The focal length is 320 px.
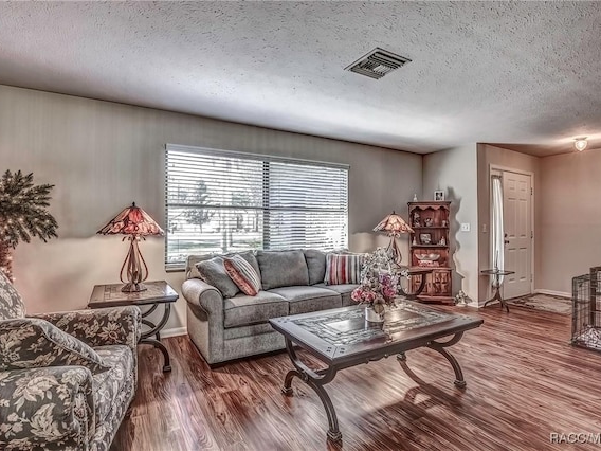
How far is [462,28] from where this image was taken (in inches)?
79.0

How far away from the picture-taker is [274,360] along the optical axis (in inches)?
111

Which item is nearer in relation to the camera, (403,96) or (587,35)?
(587,35)

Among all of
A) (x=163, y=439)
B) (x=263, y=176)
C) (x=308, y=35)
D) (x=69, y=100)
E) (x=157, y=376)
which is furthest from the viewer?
(x=263, y=176)

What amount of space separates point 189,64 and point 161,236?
1.79m

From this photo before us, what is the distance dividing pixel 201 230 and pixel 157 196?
61 cm

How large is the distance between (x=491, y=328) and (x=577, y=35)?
2975 mm

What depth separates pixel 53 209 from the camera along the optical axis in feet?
9.47

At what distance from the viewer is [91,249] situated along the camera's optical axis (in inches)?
120

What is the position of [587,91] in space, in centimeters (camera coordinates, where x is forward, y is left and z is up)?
(296, -260, 121)

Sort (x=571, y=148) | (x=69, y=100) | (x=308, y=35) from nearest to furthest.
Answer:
(x=308, y=35) < (x=69, y=100) < (x=571, y=148)

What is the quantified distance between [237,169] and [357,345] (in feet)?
8.73

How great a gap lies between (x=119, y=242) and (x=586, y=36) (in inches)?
161

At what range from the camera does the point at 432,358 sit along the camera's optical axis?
2853mm

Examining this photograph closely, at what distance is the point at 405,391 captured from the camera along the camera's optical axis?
2.30m

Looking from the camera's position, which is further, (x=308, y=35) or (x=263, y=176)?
(x=263, y=176)

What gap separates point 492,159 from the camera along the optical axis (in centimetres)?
499

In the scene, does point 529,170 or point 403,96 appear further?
point 529,170

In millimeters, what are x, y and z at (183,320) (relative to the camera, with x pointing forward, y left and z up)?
(3462, 1301, -1051)

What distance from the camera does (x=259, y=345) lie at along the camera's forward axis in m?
2.82

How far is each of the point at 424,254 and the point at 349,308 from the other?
295 cm

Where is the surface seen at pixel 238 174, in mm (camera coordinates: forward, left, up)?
(3851, 764, 629)

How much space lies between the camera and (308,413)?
6.64 feet
